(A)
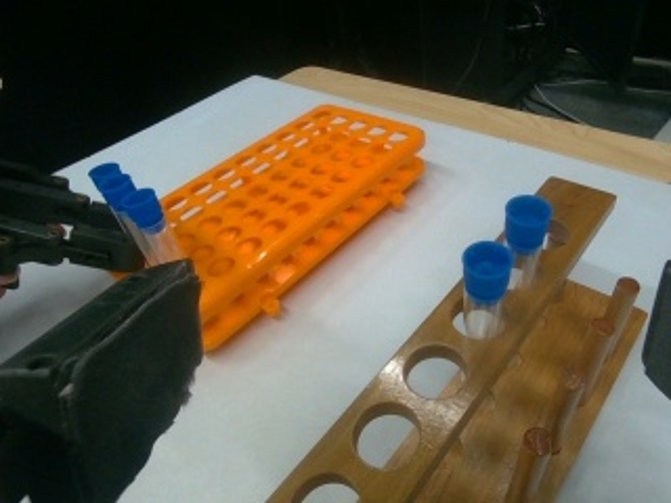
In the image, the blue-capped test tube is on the right.
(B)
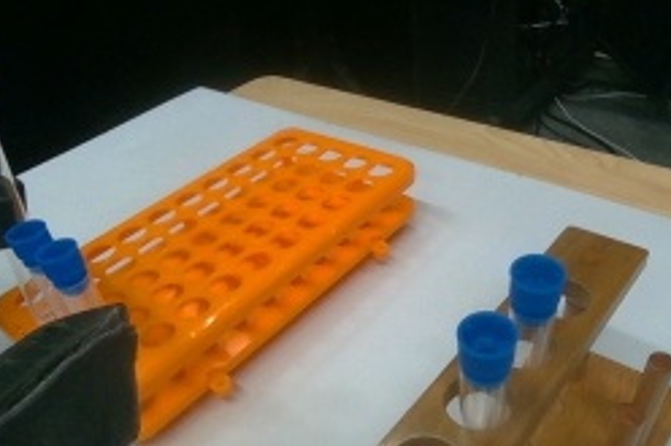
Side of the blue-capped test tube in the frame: right.
